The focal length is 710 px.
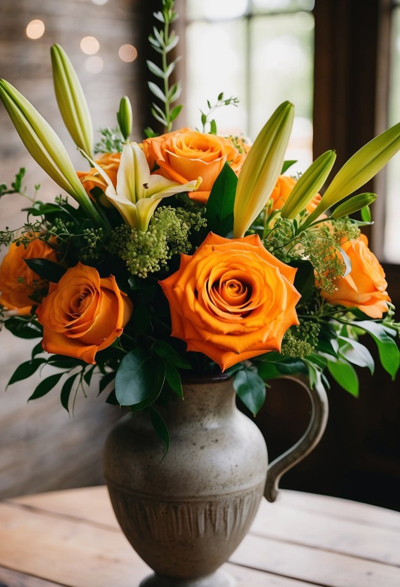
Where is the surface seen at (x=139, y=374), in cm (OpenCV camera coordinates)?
(-7, 9, 81)

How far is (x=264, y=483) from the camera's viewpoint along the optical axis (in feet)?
3.13

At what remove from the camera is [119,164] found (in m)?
0.83

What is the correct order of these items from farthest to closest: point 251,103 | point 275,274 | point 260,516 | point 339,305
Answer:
point 251,103 → point 260,516 → point 339,305 → point 275,274

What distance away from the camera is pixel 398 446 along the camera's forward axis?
2.40m

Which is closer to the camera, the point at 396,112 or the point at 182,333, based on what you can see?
the point at 182,333

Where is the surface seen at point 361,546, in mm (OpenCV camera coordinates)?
(256, 402, 1142)

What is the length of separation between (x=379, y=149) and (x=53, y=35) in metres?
1.75

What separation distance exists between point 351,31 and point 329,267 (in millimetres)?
1711

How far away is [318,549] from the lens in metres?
1.13

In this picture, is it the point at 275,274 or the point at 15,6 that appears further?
the point at 15,6

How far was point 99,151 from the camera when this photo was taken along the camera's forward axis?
105 centimetres

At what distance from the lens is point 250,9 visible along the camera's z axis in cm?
251

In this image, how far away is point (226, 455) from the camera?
0.89 m

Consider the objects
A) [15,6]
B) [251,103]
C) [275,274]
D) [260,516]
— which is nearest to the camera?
[275,274]

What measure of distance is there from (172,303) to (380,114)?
1747 mm

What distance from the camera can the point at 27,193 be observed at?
7.43 feet

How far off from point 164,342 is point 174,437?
140 mm

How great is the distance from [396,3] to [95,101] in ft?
3.39

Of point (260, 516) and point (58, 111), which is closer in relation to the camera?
point (260, 516)

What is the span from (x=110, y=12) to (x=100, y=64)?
0.20 metres

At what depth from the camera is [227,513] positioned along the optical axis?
90 cm

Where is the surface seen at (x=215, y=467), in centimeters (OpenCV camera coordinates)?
(2, 21, 88)
